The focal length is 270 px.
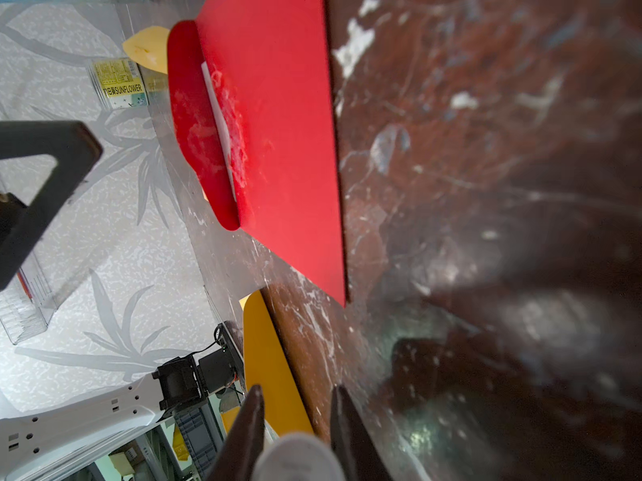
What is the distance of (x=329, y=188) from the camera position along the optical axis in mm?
85

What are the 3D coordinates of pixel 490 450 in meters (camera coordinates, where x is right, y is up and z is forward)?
(0.039, -0.045, 0.066)

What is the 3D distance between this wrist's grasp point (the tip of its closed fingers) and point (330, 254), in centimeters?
4.8

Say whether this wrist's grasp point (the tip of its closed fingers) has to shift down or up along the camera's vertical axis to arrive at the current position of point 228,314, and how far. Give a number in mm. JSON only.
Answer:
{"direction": "down", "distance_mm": 64}

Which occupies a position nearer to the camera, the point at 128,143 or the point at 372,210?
the point at 372,210

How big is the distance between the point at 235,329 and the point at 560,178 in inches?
17.12

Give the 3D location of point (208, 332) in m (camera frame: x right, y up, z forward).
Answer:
(-0.350, -0.267, 0.806)

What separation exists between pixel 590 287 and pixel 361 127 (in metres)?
0.050

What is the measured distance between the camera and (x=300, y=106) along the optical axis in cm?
8.3

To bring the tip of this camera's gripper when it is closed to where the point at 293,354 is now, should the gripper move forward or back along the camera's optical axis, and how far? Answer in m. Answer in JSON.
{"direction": "forward", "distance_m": 0.085}

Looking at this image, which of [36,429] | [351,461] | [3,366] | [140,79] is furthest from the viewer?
[3,366]

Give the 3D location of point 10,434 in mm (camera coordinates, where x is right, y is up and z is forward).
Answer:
(-376, -219, 290)

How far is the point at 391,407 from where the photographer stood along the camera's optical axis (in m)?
0.097

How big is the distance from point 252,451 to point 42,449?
0.443 meters

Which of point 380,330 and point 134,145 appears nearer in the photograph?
point 380,330

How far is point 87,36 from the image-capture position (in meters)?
0.558

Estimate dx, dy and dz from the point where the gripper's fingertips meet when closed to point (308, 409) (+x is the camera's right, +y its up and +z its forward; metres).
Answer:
(-0.001, -0.059, 0.093)

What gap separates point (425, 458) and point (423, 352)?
3.9cm

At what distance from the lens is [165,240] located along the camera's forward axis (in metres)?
0.702

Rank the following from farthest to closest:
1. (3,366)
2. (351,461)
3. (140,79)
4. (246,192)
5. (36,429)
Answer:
1. (3,366)
2. (140,79)
3. (36,429)
4. (246,192)
5. (351,461)

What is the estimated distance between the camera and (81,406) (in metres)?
0.349

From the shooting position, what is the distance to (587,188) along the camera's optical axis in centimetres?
3.9

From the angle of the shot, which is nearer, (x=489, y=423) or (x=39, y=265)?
(x=489, y=423)

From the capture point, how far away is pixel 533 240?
46 mm

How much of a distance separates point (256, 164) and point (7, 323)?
706 mm

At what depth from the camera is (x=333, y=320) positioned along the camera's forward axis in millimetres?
114
